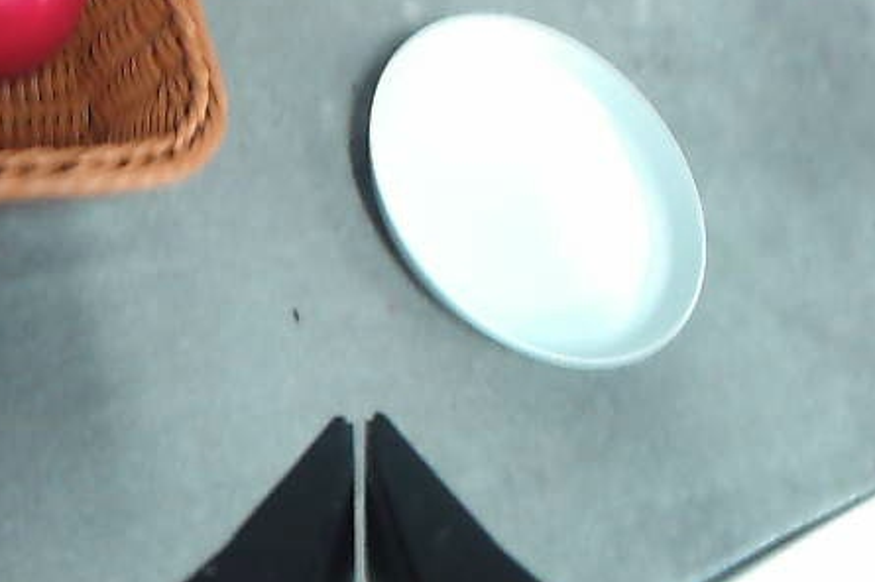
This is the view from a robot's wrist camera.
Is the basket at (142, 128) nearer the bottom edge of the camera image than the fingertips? no
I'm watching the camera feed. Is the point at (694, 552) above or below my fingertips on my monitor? below
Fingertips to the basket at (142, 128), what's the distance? 224 mm
